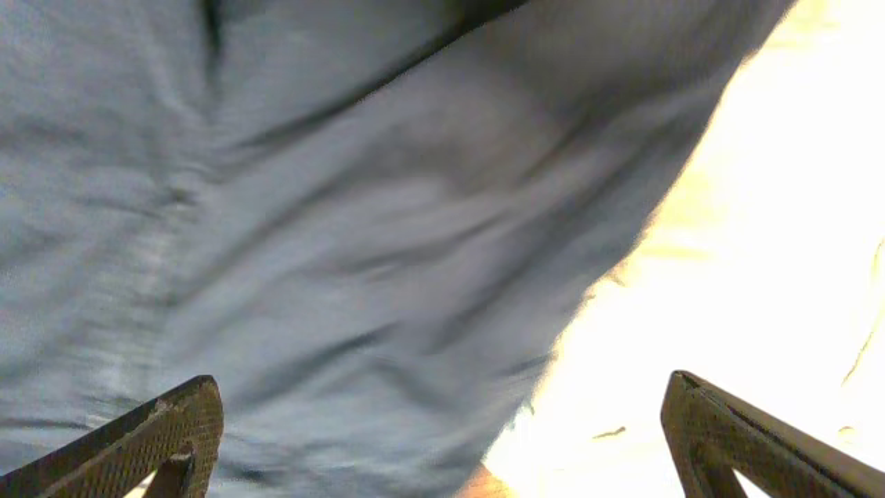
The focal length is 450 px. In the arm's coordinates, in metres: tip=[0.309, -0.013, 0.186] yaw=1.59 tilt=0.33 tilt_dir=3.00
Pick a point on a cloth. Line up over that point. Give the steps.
Cloth: at (329, 187)
Where the gripper would land: (423, 272)
Offset right in the picture ≈ -0.055 m
Offset up in the picture ≈ 0.052 m
Picture right, in the arm's axes = (cos(yaw), sin(yaw)) = (cos(1.59), sin(1.59)) = (-0.019, 1.000)
Picture up, in the arm's axes = (-sin(yaw), cos(yaw)) = (-1.000, -0.019)
Move = offset right × picture right + offset up × picture up = -0.055 × (-0.019, 1.000) + 0.052 × (-1.000, -0.019) = (-0.051, -0.056) m
Goal = tip + move = (0.309, -0.013) + (-0.051, -0.056) = (0.258, -0.069) m
Distance to move = √((-0.051)² + (-0.056)²) = 0.076 m
Lined up already (within 0.02 m)? 0.076 ≥ 0.02, so no
